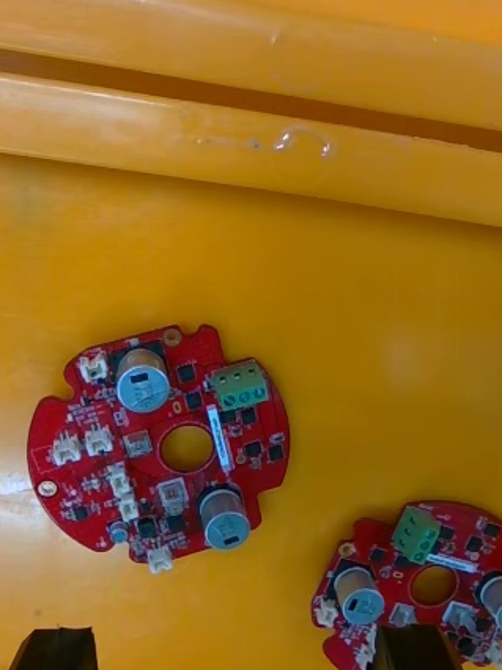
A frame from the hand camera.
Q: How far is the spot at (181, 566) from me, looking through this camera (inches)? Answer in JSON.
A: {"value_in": 9.7}
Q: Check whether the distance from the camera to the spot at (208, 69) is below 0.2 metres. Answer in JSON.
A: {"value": true}
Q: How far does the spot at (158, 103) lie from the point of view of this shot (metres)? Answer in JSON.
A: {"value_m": 0.123}
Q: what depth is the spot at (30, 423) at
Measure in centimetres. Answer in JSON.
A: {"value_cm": 20.4}
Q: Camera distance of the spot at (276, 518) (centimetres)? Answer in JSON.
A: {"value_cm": 24.1}
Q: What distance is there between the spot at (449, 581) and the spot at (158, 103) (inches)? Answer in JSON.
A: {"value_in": 8.7}
